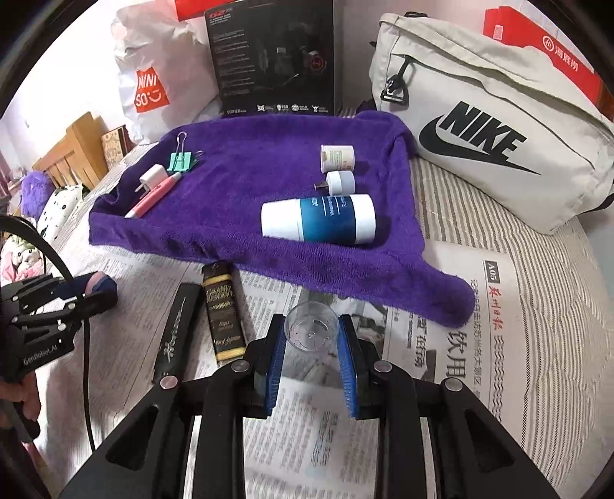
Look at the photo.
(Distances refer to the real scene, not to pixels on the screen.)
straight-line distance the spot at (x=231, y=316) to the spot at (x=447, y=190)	10 in
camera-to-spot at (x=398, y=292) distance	5 in
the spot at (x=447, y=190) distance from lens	9 in
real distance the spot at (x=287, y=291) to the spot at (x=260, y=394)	4 in
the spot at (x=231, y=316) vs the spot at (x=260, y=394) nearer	the spot at (x=260, y=394)
